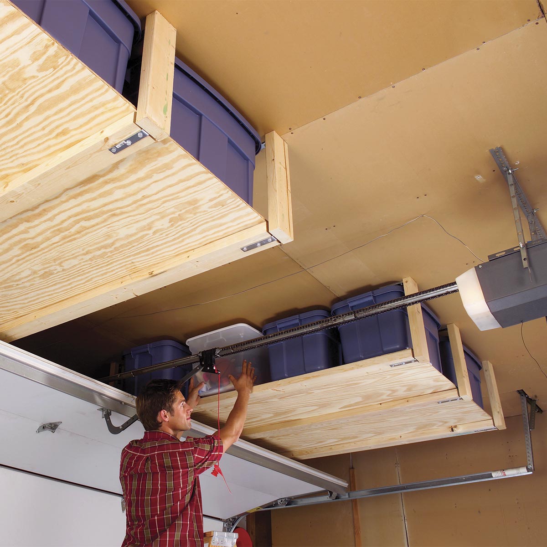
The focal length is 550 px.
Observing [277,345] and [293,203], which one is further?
[277,345]

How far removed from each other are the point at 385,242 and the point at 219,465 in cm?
159

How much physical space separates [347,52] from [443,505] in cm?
361

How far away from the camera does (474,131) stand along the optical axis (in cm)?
200

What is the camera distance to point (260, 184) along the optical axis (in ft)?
7.41

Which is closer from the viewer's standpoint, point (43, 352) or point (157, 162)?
point (157, 162)

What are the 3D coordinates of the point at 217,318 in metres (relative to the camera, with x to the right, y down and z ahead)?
(-0.32, 0.26, 3.15)

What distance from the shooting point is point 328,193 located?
2283 mm

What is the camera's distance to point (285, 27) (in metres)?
1.69

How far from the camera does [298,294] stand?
2918 mm

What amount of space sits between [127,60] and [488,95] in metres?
1.18

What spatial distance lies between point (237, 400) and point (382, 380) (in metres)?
0.73

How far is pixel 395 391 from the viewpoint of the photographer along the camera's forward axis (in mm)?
2859

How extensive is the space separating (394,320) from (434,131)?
97 cm

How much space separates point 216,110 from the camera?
1855 mm

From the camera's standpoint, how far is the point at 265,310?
307cm

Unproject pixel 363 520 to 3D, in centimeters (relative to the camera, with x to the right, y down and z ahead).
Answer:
(72, 197, 443)

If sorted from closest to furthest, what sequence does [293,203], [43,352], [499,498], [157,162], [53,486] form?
[157,162] → [293,203] → [53,486] → [43,352] → [499,498]

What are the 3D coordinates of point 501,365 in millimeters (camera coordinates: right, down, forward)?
(1457, 588, 3551)

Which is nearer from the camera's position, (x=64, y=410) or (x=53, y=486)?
(x=64, y=410)

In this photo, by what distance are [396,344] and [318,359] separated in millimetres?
399

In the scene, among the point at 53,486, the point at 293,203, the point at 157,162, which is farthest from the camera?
the point at 53,486

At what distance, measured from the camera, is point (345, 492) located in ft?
13.8
